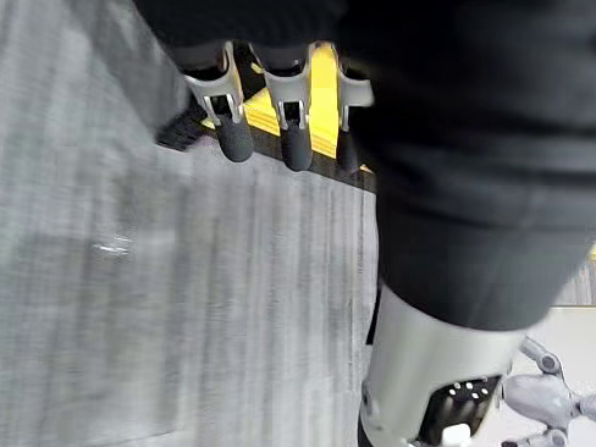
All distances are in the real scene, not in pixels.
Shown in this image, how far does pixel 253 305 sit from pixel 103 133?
0.348 meters

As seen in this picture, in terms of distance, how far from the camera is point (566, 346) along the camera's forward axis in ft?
2.395

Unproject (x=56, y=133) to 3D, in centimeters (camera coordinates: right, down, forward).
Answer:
(-31.8, -11.8, 54.1)

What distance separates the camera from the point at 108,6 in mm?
586

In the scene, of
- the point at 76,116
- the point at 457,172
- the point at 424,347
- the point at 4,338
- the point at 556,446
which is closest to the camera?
the point at 457,172

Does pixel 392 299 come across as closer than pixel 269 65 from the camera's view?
Yes

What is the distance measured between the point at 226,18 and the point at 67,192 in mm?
542

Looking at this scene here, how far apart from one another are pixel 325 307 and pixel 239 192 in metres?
0.289

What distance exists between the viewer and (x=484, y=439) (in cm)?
83.2

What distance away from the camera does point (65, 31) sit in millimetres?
548

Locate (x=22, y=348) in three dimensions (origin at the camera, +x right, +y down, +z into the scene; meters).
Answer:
(-0.329, 0.152, 0.469)

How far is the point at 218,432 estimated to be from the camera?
0.577 metres

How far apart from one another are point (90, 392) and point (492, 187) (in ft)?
1.919

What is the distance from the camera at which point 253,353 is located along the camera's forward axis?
2.098ft

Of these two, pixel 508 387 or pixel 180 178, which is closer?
pixel 180 178

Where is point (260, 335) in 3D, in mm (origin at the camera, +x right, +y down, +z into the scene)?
(-66, 201, 655)

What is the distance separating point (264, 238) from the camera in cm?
69.9

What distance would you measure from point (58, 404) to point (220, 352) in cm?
21.6

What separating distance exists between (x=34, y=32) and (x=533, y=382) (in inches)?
43.36

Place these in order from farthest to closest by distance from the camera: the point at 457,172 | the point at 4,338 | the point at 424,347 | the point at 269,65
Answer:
the point at 4,338 > the point at 269,65 > the point at 424,347 > the point at 457,172

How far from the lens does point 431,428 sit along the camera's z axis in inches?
3.54

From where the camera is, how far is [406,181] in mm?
60

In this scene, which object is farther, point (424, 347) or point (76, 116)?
point (76, 116)
